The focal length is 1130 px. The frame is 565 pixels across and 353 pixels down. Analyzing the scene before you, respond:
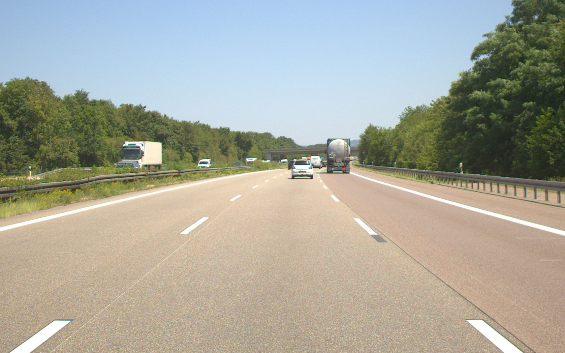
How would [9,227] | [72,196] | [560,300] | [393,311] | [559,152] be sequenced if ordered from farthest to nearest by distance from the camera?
[559,152] → [72,196] → [9,227] → [560,300] → [393,311]

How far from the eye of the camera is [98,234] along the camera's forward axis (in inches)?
887

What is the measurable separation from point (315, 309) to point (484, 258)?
6.63 meters

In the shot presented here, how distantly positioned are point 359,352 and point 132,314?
2866 mm

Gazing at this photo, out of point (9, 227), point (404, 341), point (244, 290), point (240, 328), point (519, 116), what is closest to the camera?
point (404, 341)

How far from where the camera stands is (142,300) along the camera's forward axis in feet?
39.7

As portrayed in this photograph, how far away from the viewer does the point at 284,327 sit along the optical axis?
10.3 metres

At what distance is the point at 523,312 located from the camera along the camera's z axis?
37.2ft

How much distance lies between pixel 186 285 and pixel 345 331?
3844mm

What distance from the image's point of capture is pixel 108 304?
11712 millimetres

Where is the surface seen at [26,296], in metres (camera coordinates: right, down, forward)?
(-2.80, 1.30, 12.37)

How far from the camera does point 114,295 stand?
1256 centimetres

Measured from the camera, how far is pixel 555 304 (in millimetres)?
12077

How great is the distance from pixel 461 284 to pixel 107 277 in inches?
176

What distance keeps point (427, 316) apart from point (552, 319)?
3.91ft

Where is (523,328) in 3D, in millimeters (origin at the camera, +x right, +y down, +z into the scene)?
(2199, 1380, 10296)

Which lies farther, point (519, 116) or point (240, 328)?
point (519, 116)

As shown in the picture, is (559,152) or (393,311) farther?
(559,152)

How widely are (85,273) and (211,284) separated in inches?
83.0

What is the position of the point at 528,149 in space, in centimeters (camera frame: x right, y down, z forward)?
(1610, -176, 7388)

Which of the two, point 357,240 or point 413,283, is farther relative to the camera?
point 357,240

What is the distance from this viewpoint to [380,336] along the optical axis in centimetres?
980

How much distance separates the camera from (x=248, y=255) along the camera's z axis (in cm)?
1781
